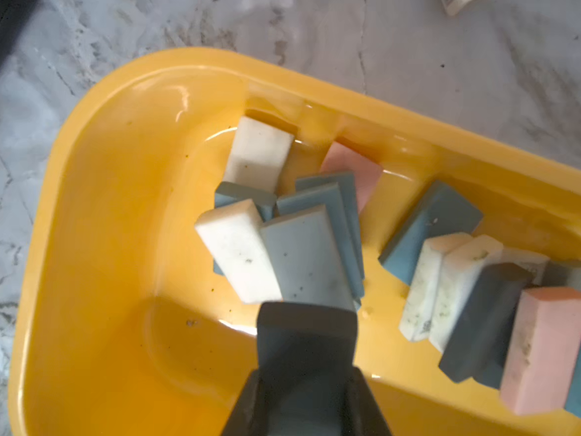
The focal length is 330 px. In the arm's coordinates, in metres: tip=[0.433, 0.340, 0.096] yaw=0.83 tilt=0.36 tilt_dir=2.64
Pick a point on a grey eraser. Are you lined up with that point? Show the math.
Grey eraser: at (306, 332)
Going straight down, the gripper lands at: (308, 386)
Offset right in the image ≈ 0.000 m
Offset up in the image ≈ 0.022 m
Image right, in the arm's axes = (cos(yaw), sin(yaw)) = (cos(0.83), sin(0.83)) = (0.675, 0.738)
Image up, in the arm's axes = (-sin(yaw), cos(yaw)) = (-0.738, 0.675)
Move = offset right * image right + offset up * image up = 0.000 * (0.675, 0.738) + 0.022 * (-0.738, 0.675) = (-0.016, 0.015) m
Target = tip + move = (0.433, 0.340) + (-0.016, 0.015) = (0.417, 0.355) m
Distance to move = sqrt((-0.016)^2 + 0.015^2) = 0.022 m
Lined up (within 0.02 m)? 0.022 >= 0.02, so no
